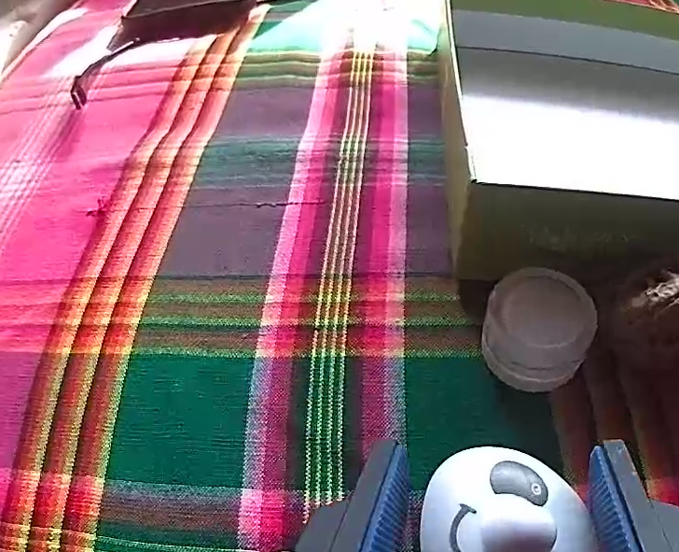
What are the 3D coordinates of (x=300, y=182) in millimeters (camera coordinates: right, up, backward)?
(-14, 31, -193)

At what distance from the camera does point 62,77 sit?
0.261 meters

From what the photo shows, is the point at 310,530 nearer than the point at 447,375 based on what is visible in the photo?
Yes

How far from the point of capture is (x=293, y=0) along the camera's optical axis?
30.0 cm

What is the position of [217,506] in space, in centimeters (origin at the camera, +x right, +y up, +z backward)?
(-3.0, -5.1, -12.4)

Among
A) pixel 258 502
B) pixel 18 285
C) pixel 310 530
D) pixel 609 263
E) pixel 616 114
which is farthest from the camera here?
pixel 616 114

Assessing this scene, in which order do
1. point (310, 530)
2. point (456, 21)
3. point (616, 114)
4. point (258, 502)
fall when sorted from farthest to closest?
point (456, 21) > point (616, 114) > point (258, 502) > point (310, 530)

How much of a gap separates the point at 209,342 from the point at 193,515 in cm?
4.7

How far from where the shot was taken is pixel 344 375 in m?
0.143

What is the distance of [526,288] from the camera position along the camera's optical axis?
135 mm

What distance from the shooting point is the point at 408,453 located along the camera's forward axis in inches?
5.08

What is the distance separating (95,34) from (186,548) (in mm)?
284

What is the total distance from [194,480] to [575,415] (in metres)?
0.095

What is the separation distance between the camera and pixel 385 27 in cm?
27.0

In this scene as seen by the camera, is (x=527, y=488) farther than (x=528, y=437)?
No

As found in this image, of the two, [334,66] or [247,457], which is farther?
[334,66]

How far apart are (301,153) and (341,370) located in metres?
0.088

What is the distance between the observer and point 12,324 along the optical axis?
16.2cm

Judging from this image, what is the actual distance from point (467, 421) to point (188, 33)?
243 mm

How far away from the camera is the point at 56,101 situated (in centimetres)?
24.6

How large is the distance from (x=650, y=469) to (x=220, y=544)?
0.104 m

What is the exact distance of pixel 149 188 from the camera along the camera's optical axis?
0.647 feet

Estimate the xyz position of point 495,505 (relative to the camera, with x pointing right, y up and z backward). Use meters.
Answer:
(0.025, -0.039, -0.089)
